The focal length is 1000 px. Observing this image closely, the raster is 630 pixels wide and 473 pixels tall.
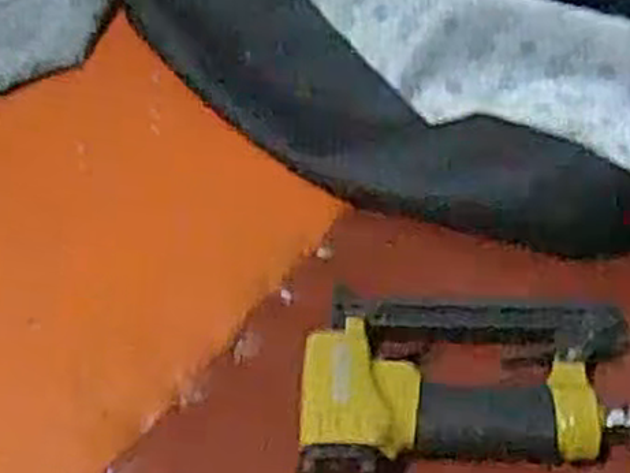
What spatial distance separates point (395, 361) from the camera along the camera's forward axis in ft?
1.967

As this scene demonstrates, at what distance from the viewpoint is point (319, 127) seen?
74.0cm

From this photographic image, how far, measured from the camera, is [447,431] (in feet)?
1.883

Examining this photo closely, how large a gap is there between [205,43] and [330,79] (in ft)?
0.330

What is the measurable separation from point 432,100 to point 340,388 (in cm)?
27.5

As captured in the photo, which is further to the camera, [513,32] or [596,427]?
[513,32]

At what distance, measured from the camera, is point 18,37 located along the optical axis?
30.74 inches

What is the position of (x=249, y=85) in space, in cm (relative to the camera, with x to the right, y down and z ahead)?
(-4.9, -11.4, 75.5)

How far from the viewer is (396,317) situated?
0.617 meters

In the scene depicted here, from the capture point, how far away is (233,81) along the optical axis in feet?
2.483

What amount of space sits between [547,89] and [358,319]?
25.9 centimetres

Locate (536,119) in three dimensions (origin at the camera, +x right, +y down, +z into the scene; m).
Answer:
(0.153, -0.081, 0.694)

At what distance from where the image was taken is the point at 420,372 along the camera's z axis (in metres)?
0.598

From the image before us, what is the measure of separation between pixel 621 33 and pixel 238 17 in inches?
11.43

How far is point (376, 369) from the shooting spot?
0.587 meters

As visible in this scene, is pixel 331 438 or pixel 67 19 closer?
pixel 331 438

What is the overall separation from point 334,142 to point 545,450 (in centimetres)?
27.3

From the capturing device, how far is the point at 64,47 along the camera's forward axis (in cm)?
79.0

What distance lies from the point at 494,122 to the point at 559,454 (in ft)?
0.771

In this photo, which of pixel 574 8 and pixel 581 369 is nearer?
pixel 581 369

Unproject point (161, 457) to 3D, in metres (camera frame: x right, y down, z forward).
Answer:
(-0.090, 0.130, 0.586)
